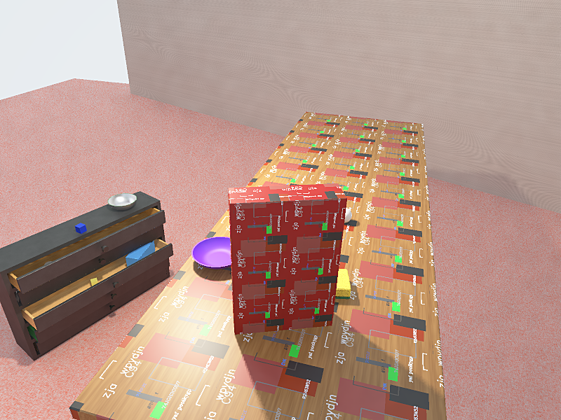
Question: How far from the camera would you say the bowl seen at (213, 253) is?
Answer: approximately 101.9 centimetres

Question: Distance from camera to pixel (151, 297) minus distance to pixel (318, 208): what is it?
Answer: approximately 138.6 centimetres

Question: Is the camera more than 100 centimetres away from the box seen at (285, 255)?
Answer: no

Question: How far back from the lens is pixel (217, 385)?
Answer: approximately 69.7 centimetres

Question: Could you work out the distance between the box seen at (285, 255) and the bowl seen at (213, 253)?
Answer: approximately 34.6 centimetres

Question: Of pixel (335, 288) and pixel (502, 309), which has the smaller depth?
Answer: pixel (335, 288)

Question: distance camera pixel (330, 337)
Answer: approximately 79.7 centimetres

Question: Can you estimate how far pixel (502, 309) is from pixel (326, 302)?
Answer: approximately 165.9 centimetres

